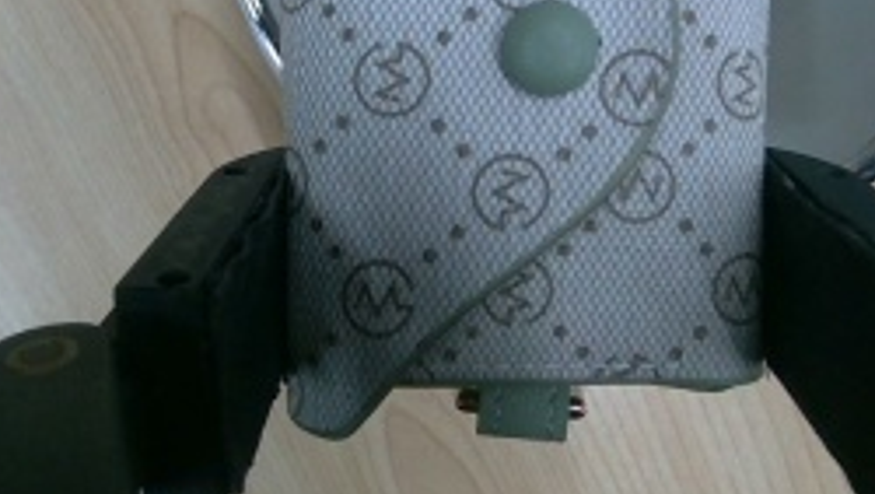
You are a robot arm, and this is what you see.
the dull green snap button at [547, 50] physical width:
0.011 m.
